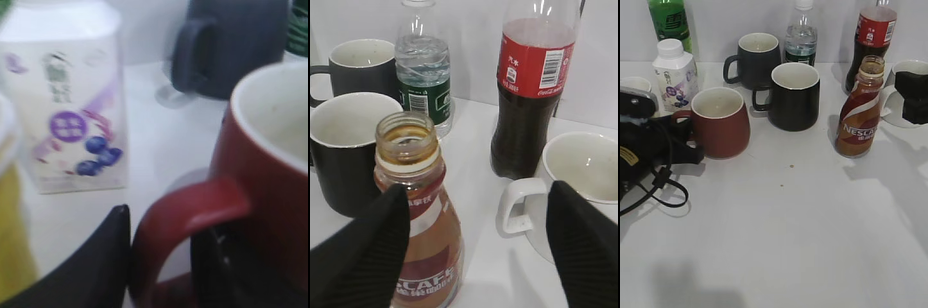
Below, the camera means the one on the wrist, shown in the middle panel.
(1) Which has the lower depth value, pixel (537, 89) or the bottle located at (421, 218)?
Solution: bottle located at (421, 218)
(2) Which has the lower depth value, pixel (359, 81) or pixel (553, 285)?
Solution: pixel (553, 285)
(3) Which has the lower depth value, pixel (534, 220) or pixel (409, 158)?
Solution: pixel (409, 158)
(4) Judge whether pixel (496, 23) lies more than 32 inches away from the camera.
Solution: No.
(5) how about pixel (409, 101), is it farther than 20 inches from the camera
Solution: No.
